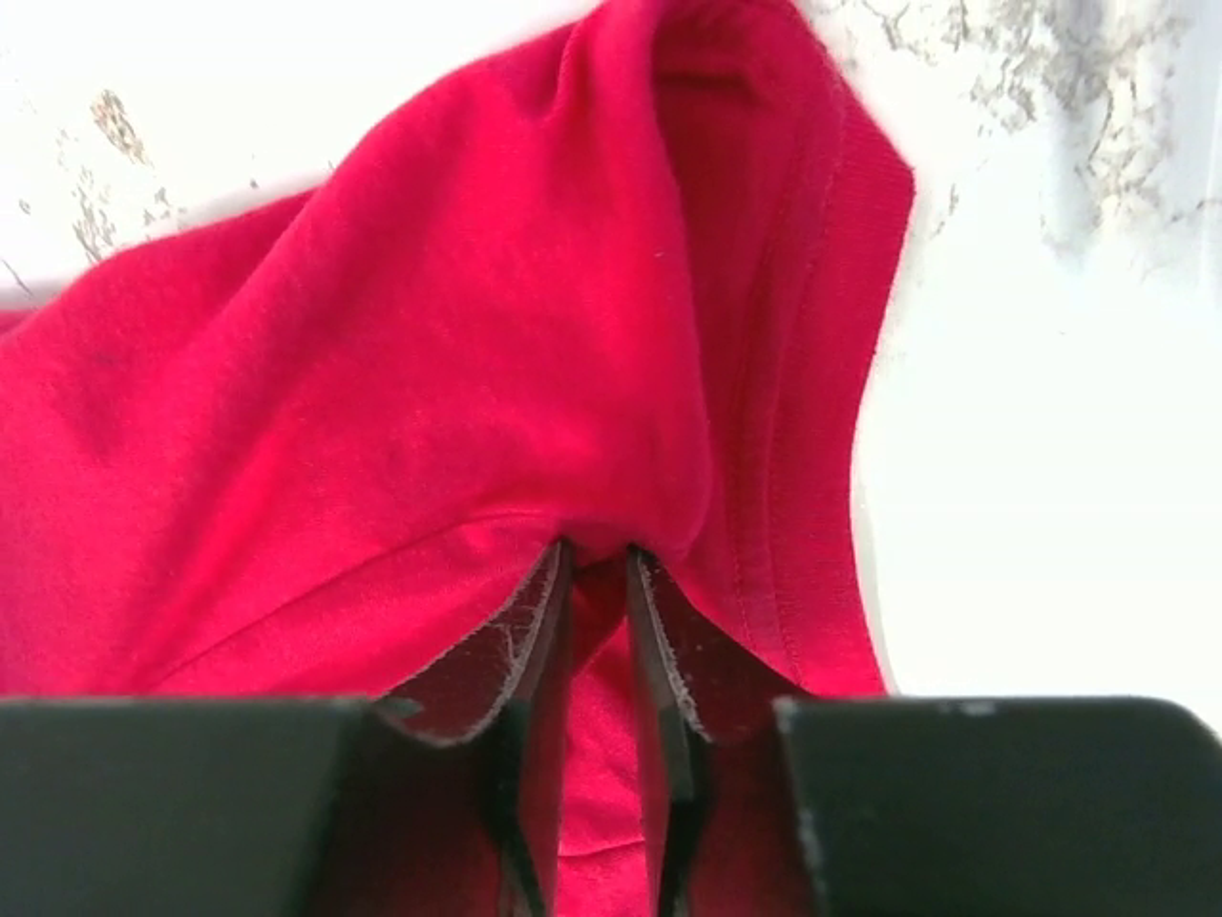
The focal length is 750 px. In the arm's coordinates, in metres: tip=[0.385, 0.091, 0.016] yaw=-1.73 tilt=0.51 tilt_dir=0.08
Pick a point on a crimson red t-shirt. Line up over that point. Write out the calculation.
Crimson red t-shirt: at (579, 304)
Spot straight below the gripper: (598, 564)
Offset right in the picture ~ -0.001 m
Offset up in the picture ~ 0.052 m
Picture right, in the arm's axes = (cos(yaw), sin(yaw)) = (cos(-1.73), sin(-1.73)) = (-0.159, -0.987)
Picture up, in the arm's axes = (-sin(yaw), cos(yaw)) = (0.987, -0.159)
Move = offset right * picture right + offset up * picture up = -0.001 * (-0.159, -0.987) + 0.052 * (0.987, -0.159) = (0.051, -0.007) m
New position = tip + move = (0.385, 0.091) + (0.051, -0.007) = (0.436, 0.084) m
Distance to move = sqrt(0.051**2 + (-0.007)**2) = 0.051 m
Lined up to begin with (within 0.02 m)? 0.051 >= 0.02, so no
